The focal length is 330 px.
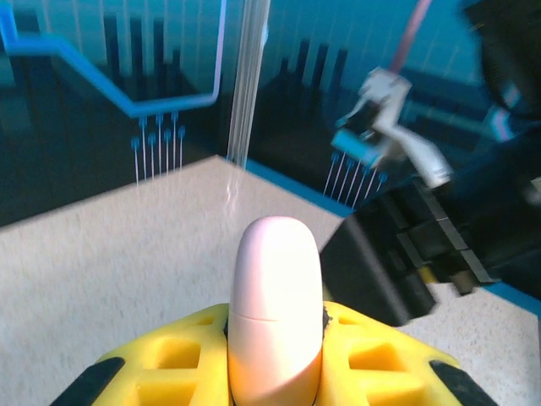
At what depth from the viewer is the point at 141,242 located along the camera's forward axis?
51.4cm

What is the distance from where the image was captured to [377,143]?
0.201 meters

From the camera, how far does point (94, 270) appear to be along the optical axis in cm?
45.0

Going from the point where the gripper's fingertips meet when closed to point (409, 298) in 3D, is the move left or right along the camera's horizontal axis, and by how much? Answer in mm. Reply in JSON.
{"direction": "right", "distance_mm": 66}

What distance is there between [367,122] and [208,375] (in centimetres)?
17.5

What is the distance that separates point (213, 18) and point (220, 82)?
12.9 centimetres

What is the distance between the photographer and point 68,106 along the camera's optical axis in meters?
0.491

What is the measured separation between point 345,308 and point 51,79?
1.760ft

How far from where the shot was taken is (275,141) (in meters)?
0.793

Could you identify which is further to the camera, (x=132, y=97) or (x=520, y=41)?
(x=132, y=97)

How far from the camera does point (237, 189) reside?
703 millimetres

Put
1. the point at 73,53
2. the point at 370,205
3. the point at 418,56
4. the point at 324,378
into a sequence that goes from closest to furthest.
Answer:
the point at 324,378, the point at 370,205, the point at 73,53, the point at 418,56

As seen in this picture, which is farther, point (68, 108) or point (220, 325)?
point (68, 108)

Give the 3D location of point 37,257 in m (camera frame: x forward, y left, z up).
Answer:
(0.451, 0.323, -0.076)

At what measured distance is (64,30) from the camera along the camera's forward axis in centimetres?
44.7

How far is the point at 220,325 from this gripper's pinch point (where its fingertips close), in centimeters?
2.1

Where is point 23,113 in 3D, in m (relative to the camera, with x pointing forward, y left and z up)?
(0.448, 0.341, 0.122)

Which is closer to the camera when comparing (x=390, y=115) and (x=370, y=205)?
(x=370, y=205)

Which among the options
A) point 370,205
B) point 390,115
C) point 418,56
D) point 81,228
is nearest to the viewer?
point 370,205

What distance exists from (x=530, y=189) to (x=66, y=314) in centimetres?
45.3

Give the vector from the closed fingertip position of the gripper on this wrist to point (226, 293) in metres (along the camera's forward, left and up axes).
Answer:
(0.363, 0.061, -0.091)

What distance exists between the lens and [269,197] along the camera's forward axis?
0.697 metres

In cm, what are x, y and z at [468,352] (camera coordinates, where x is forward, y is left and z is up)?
(43.3, -26.4, -19.9)

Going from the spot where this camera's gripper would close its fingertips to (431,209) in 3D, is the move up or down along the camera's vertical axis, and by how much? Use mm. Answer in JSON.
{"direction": "up", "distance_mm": 31}

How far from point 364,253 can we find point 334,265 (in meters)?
0.019

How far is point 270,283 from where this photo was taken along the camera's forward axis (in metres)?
0.068
